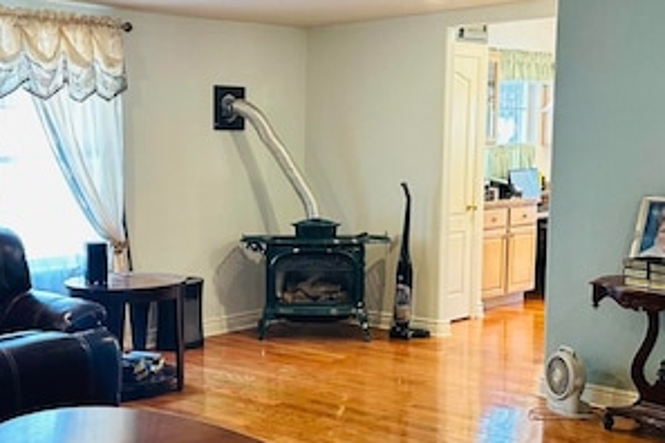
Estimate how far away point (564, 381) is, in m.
4.859
